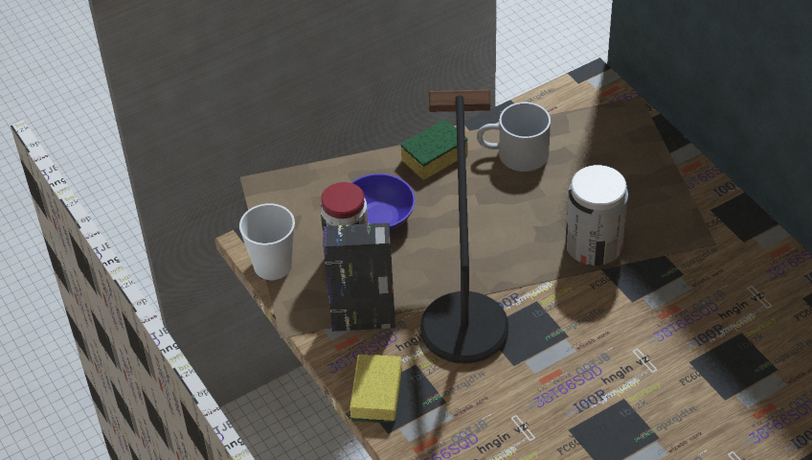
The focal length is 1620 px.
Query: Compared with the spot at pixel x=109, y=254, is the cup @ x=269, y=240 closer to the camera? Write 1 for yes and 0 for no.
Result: 0
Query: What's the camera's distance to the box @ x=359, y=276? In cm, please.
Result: The depth is 234 centimeters.
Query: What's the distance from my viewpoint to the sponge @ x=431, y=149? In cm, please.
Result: 262 centimeters or so.
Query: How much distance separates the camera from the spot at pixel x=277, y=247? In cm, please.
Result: The spot at pixel x=277, y=247 sits about 243 centimeters away.
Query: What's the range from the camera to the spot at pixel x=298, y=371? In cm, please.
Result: It's roughly 351 centimeters from the lens.
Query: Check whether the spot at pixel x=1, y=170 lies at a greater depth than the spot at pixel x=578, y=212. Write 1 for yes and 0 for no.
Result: 1
